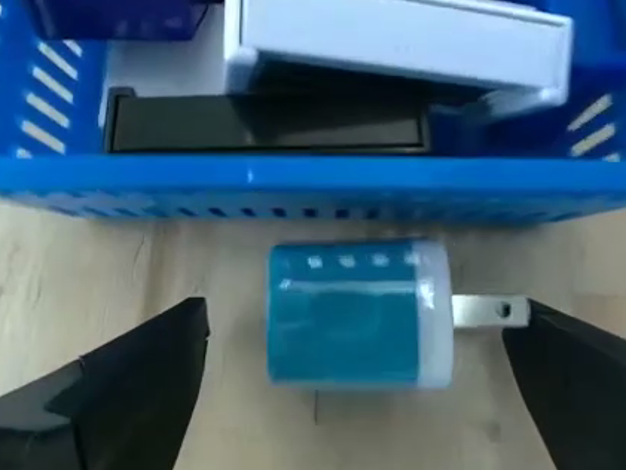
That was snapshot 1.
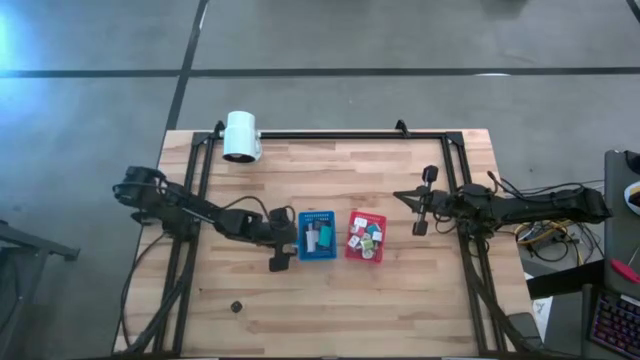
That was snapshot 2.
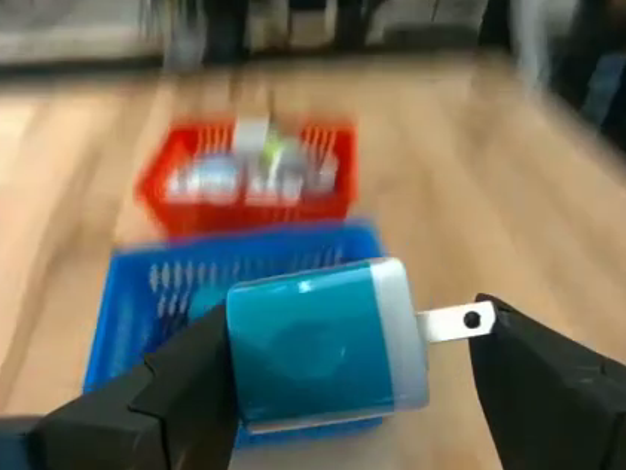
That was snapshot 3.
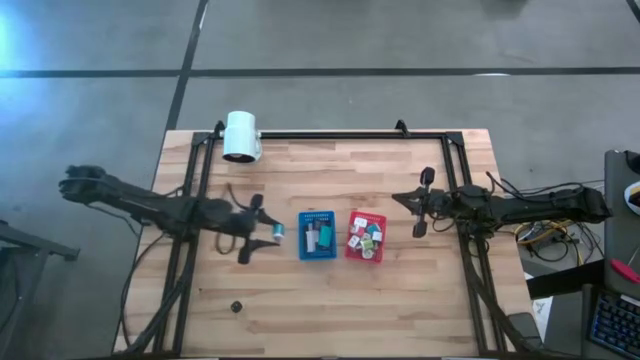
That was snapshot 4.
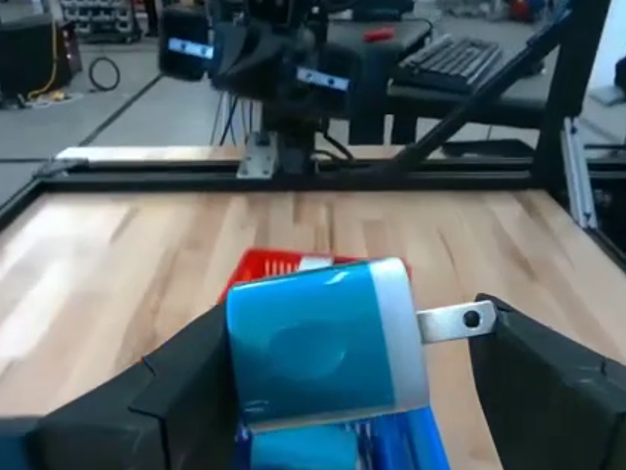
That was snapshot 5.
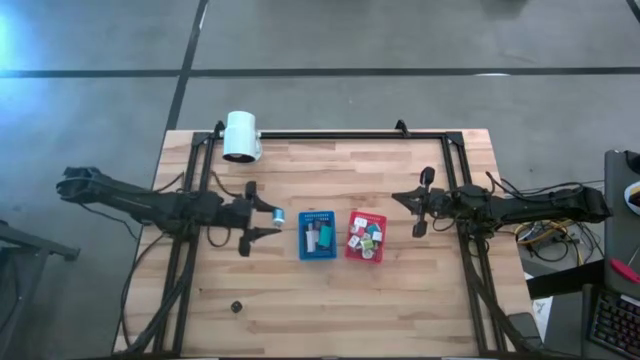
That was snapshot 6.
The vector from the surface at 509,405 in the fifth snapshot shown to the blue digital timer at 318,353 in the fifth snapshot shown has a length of 35 mm.
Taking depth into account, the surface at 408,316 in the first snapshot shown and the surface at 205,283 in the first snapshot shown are 55 mm apart.
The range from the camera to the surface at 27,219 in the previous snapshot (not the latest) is 614 mm.
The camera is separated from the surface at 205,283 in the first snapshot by 121 mm.
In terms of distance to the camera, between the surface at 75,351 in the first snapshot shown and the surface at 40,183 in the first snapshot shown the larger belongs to the surface at 75,351 in the first snapshot shown.
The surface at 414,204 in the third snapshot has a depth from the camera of 402 mm.
